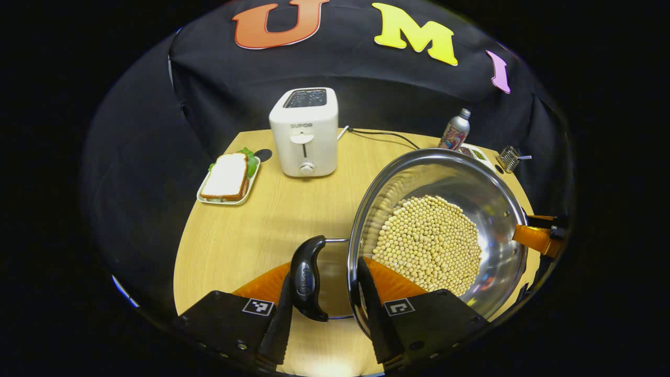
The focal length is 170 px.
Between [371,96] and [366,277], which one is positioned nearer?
[366,277]

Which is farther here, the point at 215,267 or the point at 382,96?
the point at 382,96

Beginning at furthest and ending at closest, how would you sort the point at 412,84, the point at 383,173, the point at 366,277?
the point at 412,84 → the point at 383,173 → the point at 366,277

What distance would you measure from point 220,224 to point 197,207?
0.311 ft

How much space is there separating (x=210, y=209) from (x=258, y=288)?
0.932 feet

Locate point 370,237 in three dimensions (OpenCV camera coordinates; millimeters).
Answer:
(38, 54, 168)

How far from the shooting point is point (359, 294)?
0.097m

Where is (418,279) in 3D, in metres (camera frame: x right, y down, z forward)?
(0.093, 0.110, 0.146)

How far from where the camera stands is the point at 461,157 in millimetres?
166

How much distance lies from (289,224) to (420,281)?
22.0cm

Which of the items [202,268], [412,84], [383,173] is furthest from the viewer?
[412,84]

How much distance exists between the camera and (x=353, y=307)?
0.089m

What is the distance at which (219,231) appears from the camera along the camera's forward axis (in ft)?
0.832

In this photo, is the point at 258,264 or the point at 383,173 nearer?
the point at 383,173

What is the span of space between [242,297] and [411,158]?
19.9cm

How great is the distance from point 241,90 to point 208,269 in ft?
1.791

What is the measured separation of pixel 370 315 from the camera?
0.067m

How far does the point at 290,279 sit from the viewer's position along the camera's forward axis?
10.4 centimetres

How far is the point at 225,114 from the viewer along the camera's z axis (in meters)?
0.428

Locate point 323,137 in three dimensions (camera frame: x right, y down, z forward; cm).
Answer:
(-1.7, -10.0, 25.6)

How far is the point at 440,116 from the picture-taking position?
0.463 metres

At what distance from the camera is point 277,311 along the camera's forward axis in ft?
0.209

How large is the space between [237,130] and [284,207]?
0.429 m
